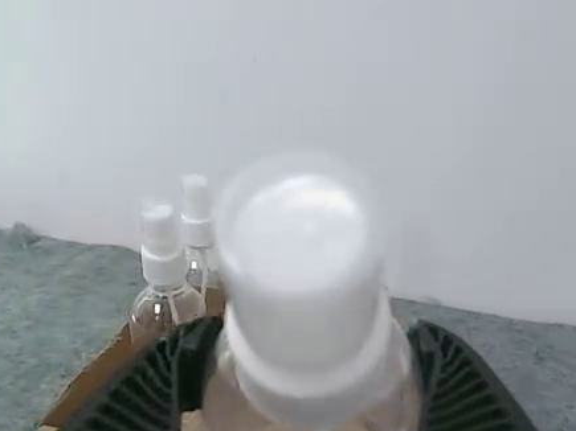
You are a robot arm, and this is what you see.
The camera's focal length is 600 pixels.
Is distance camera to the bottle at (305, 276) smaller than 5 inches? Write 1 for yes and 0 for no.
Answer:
1
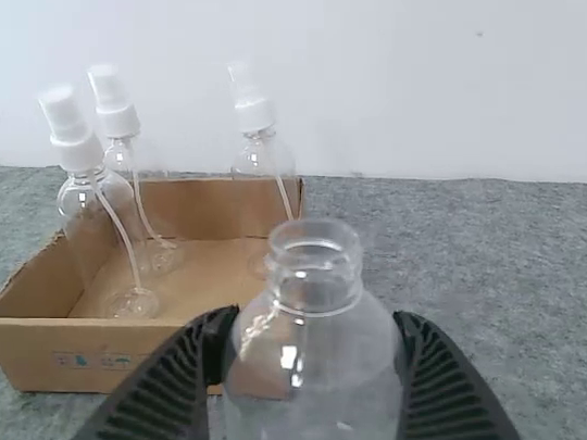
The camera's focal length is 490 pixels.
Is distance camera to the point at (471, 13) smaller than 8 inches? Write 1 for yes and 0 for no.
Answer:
0
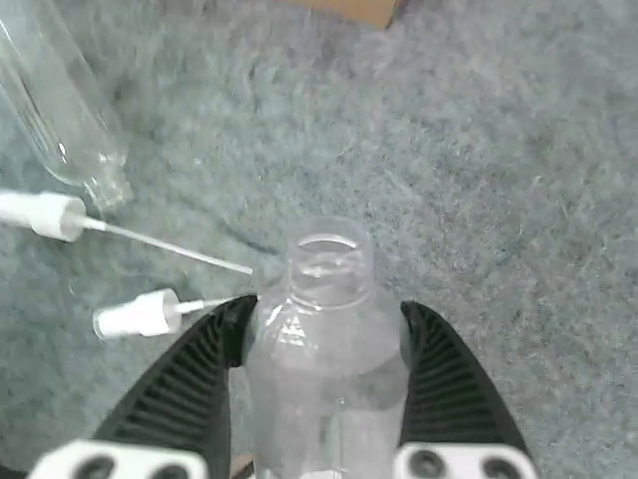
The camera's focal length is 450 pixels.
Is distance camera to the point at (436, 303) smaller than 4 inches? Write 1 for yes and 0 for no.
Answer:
0
